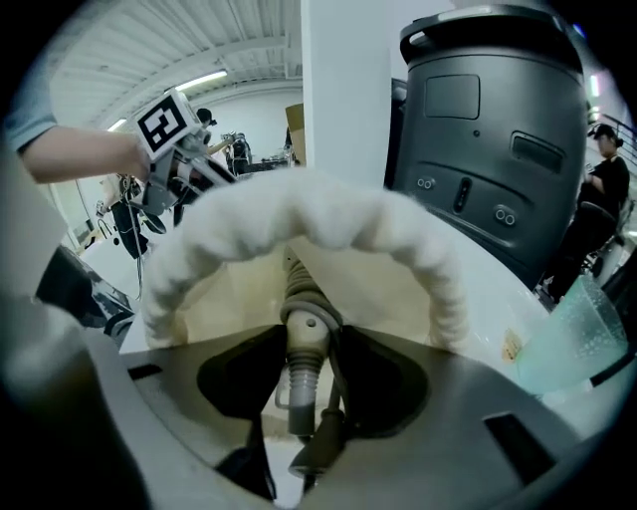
(1) Not the pixel distance, the real one: how far is the point at (300,162) from the point at (198,144)? In millimetres, please.
Solution: 1505 millimeters
(2) Tell me: the point at (378,120) or the point at (198,144), which is nearer the camera?
Solution: The point at (198,144)
(3) what depth is the point at (320,114) at
In millimetres, please.
Solution: 318 millimeters
(4) Where along the depth axis is the point at (300,162), counting from the camera? In millimetres, please.
Solution: 1430 millimeters
(5) Estimate the distance from the camera to the point at (382,153). In millimetres, please.
Solution: 408 millimeters
(6) What distance is the point at (309,143) from the camera at? In millimetres, please.
Solution: 435 millimeters
(7) I need to know if the point at (407,181) is closer than 200 millimeters to the camera. (Y/N)
Solution: N
